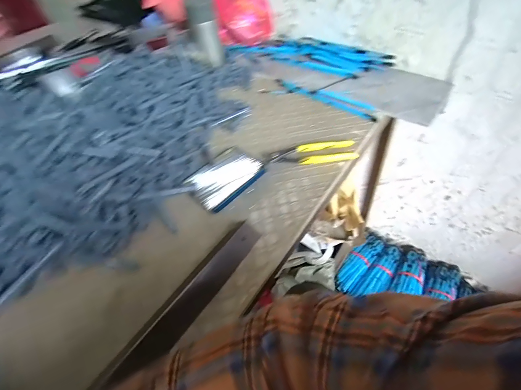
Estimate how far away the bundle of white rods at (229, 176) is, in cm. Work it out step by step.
Edge pixels: (203, 207), (260, 160)
Physical size across the line of sight ~ 13.3 cm
Size in the image = sqrt((260 - 203)**2 + (207 - 160)**2) = 74 px
Focal length ~ 280 px
Distance = focal length * physical size / size in the image = 280 * 13.3 / 74 = 50.3 cm
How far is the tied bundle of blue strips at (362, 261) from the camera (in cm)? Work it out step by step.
Edge pixels: (371, 234), (349, 294)
Physical size across the line of sight ~ 26.1 cm
Size in the image = sqrt((371 - 349)**2 + (294 - 234)**2) = 64 px
Distance = focal length * physical size / size in the image = 280 * 26.1 / 64 = 114.2 cm
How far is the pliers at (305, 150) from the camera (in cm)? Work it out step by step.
Edge pixels: (263, 160), (357, 153)
Physical size across the line of sight ~ 18.1 cm
Size in the image = sqrt((357 - 263)**2 + (160 - 153)**2) = 94 px
Distance = focal length * physical size / size in the image = 280 * 18.1 / 94 = 53.9 cm
